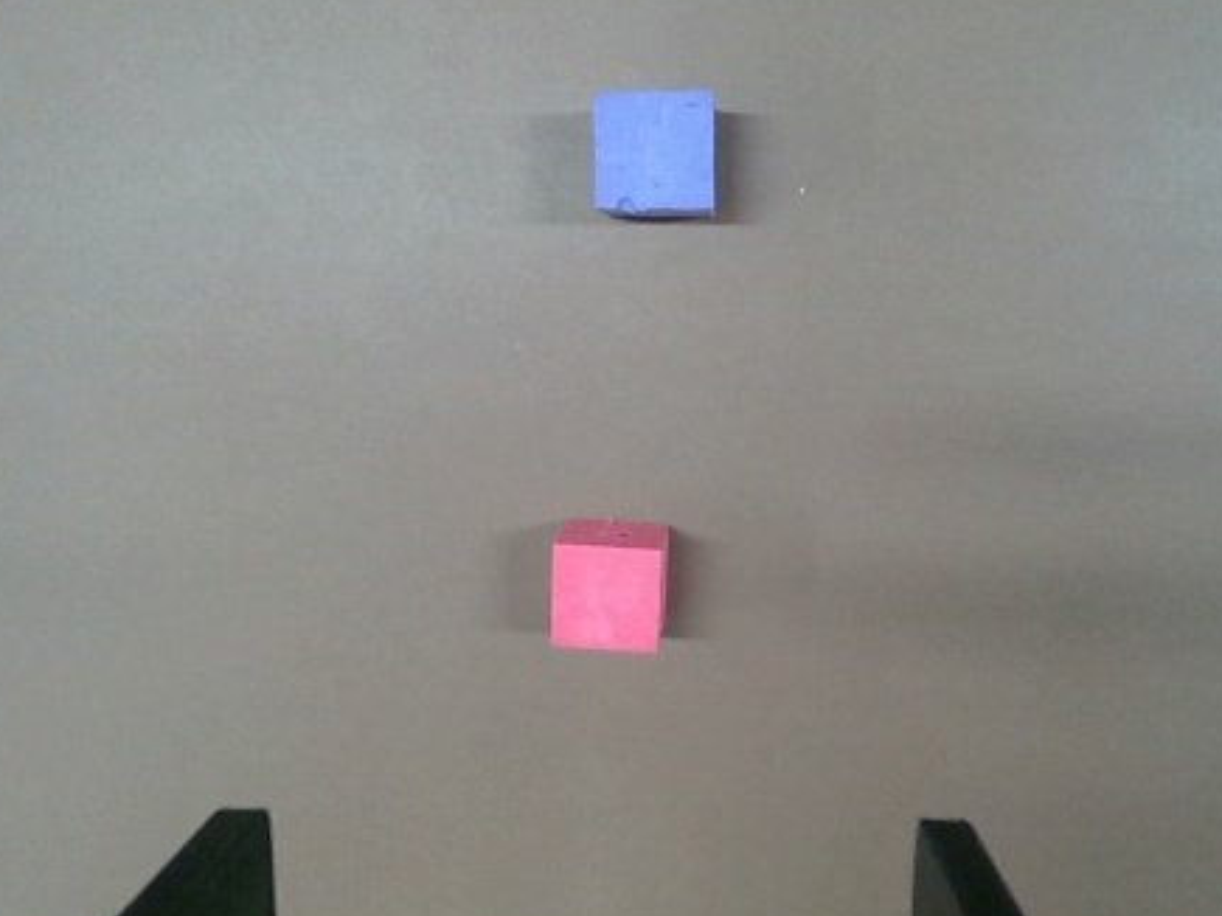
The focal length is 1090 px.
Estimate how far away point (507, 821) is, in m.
0.685
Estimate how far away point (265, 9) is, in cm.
60.8
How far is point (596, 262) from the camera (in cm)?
62.2
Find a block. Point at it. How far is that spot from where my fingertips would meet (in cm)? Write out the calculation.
Where the fingertips would meet: at (595, 881), depth ~ 16.4 cm
Block: at (650, 136), depth ~ 55.2 cm
Ahead = object depth - fingertip depth = 55.2 - 16.4 = 38.8 cm
Right of the fingertips ~ 0.4 cm
Down from the fingertips ~ -23.1 cm
Total distance = sqrt(ahead**2 + right**2 + down**2) = sqrt(38.8**2 + 0.4**2 + (-23.1)**2) = 45.2 cm
